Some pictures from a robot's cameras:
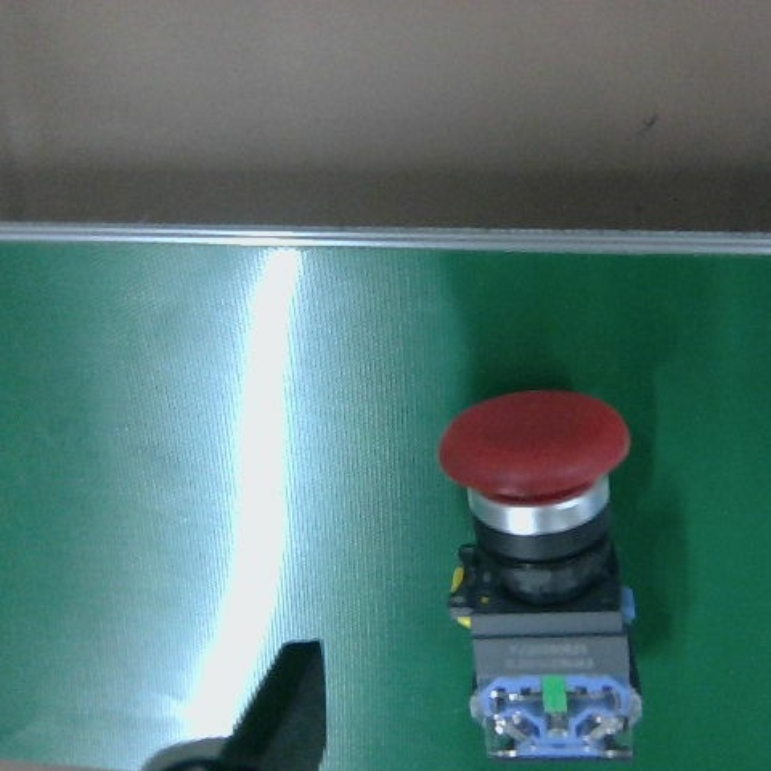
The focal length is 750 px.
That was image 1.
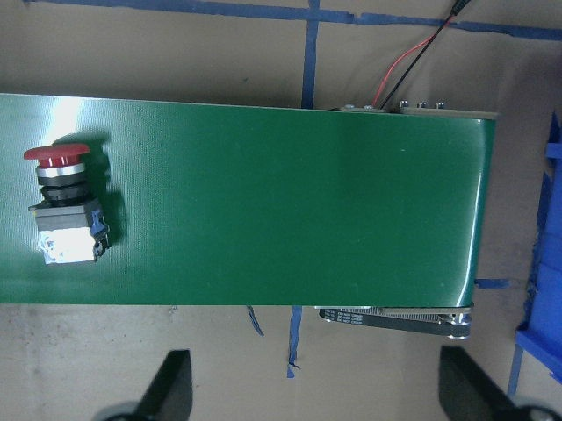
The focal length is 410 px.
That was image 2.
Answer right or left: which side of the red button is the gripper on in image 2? right
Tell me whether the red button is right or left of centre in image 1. right
